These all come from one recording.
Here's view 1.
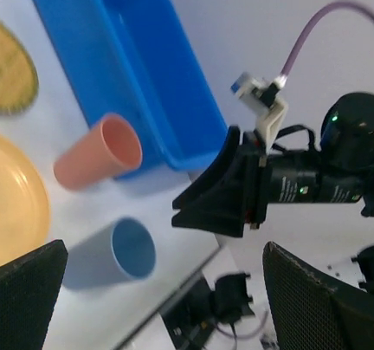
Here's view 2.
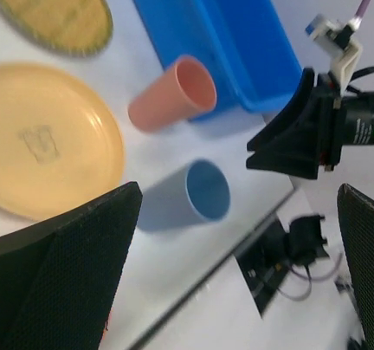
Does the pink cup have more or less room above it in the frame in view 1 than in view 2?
more
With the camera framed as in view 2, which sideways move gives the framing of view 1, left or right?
right
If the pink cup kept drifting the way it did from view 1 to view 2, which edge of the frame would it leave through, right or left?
right
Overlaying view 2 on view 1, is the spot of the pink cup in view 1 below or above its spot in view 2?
below
